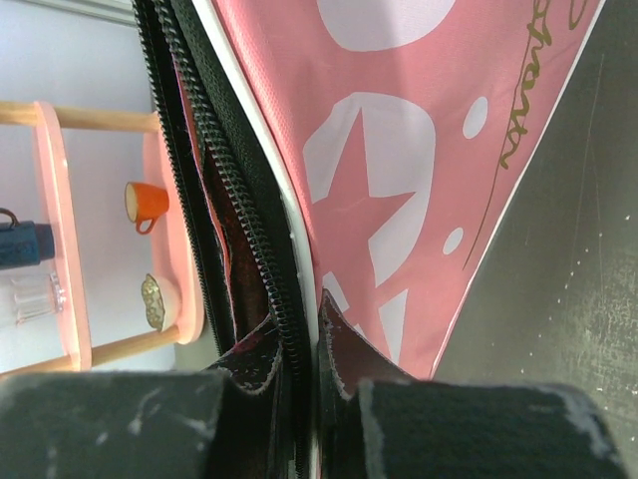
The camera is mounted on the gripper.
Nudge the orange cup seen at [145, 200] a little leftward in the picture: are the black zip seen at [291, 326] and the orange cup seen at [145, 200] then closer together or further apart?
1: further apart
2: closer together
1
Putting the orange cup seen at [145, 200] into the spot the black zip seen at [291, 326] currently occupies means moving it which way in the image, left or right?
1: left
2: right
2
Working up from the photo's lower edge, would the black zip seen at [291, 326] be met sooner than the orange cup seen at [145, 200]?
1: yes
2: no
1
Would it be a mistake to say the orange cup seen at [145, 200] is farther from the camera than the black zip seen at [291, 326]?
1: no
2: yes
1
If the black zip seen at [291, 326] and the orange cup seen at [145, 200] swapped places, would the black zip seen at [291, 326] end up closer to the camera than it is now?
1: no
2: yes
1
